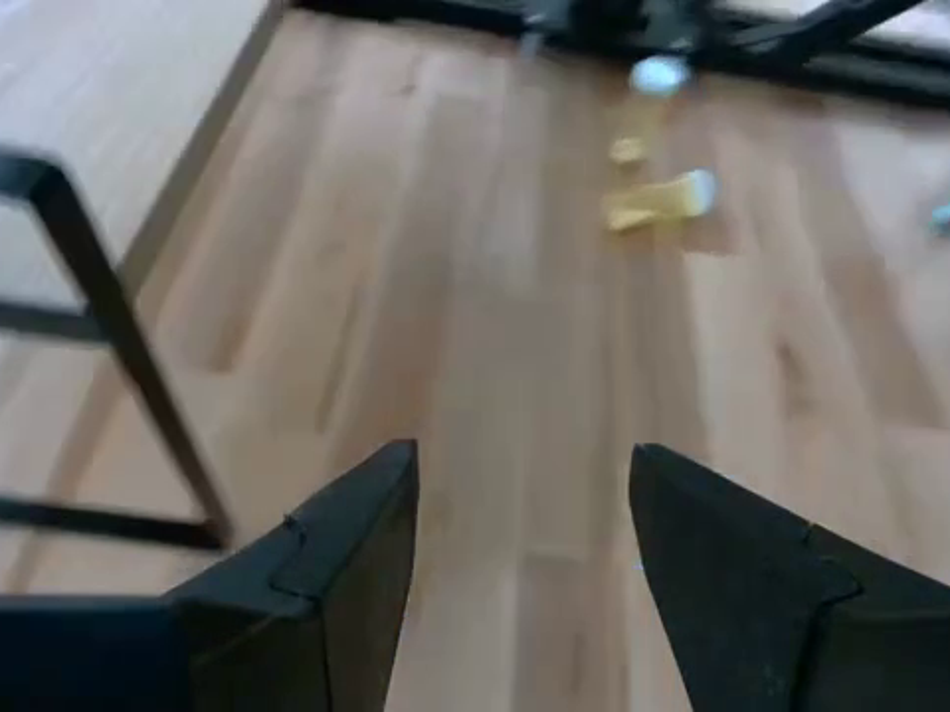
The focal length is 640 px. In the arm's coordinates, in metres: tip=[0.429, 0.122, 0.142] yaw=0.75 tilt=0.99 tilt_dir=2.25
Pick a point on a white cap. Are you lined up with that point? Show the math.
White cap: pixel (660, 72)
Where the gripper would land if lowered straight down: (464, 663)
Gap right in the image ≈ 0.103 m
Gap up in the image ≈ 0.302 m
Image right, in the arm's axes = (cos(yaw), sin(yaw)) = (cos(0.75), sin(0.75)) = (0.732, 0.682)
Image up, in the arm's axes = (-sin(yaw), cos(yaw)) = (-0.682, 0.732)
Move = gap right × image right + gap up × image up = 0.103 × (0.732, 0.682) + 0.302 × (-0.682, 0.732) = (-0.131, 0.291) m
Target = tip + move = (0.429, 0.122) + (-0.131, 0.291) = (0.298, 0.413) m
Length of the move = √((-0.131)² + 0.291²) = 0.319 m
Lined up (within 0.02 m)? 0.319 ≥ 0.02, so no
